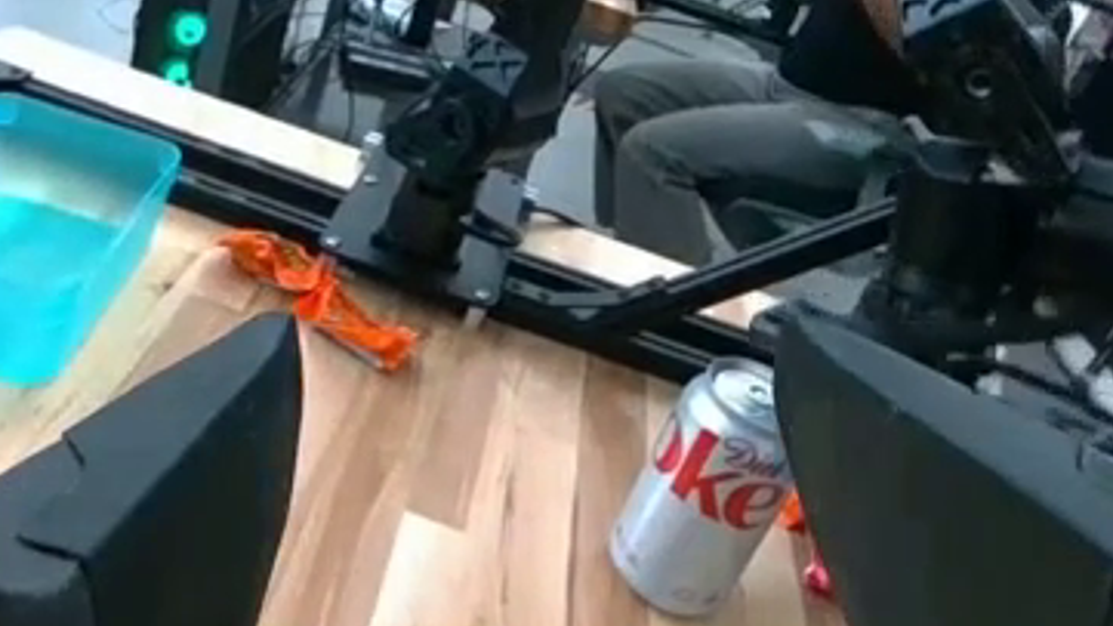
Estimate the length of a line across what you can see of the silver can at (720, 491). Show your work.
Real span ≈ 6.3 cm
Edge pixels: (652, 457), (776, 519)
Span in pixels = √((776 − 652)² + (519 − 457)²) = 139 px
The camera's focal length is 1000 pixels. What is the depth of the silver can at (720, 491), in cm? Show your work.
Depth = focal length × real span / span in pixels = 1000 × 6.3 / 139 = 45.3 cm
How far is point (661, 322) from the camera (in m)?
0.686
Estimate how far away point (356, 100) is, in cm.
289.4
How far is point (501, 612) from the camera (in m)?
0.474
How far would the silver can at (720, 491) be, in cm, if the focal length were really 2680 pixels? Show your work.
Depth = focal length × real span / span in pixels = 2680 × 6.3 / 139 = 121.5 cm
